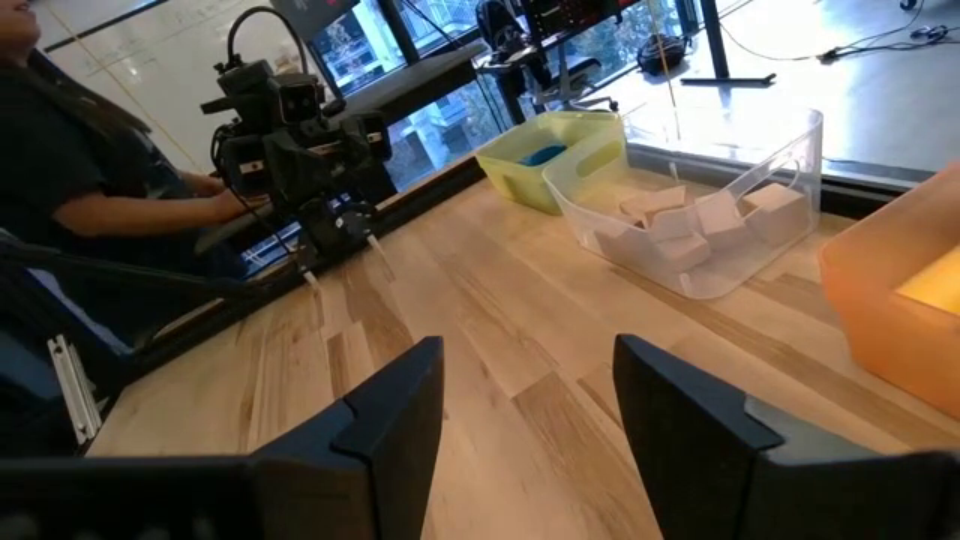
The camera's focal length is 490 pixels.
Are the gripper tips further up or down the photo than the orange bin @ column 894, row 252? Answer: Down.
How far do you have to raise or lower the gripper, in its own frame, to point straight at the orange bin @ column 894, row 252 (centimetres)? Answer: Down by 2.7 centimetres.
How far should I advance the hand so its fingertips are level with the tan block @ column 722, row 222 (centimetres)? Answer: About 21.1 centimetres.
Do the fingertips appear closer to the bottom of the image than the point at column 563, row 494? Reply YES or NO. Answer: NO.
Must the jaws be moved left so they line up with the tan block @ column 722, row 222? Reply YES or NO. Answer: NO.
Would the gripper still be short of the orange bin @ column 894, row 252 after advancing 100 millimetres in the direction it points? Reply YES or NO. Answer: YES.
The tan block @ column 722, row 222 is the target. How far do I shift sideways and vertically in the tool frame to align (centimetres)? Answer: Right by 14.1 centimetres and down by 2.6 centimetres.
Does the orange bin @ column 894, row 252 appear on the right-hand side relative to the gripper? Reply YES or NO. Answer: YES.
